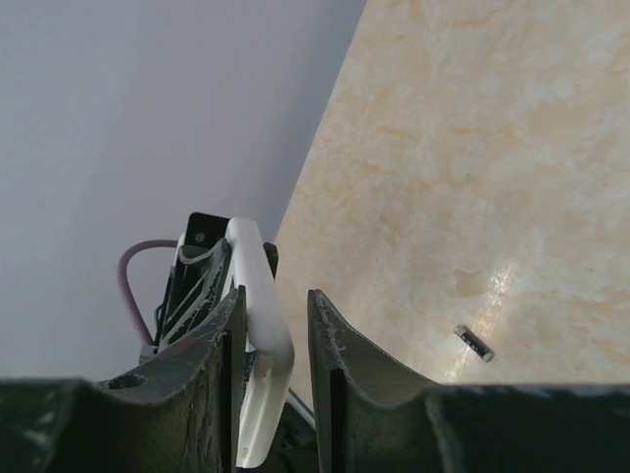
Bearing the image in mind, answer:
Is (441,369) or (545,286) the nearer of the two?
(545,286)

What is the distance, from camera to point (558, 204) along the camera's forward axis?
39.8 centimetres

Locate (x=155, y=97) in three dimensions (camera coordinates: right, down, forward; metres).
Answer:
(-0.213, -0.186, 0.555)

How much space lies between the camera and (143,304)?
0.644 m

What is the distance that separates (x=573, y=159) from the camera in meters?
0.396

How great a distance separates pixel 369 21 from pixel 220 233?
1.472ft

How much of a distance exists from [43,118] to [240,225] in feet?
1.340

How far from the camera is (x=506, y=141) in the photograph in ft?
1.460

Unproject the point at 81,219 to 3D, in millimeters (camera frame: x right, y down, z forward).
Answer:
(-313, -23, 549)

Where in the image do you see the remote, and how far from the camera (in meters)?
(261,297), 0.166 meters

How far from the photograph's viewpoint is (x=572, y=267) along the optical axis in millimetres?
380

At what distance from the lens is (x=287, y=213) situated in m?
0.678

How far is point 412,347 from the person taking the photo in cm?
47.5

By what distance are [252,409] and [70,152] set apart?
1.640 ft

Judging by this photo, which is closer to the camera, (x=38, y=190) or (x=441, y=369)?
(x=441, y=369)

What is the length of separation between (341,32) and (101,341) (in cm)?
61.4

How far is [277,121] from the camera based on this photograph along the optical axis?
0.679 meters
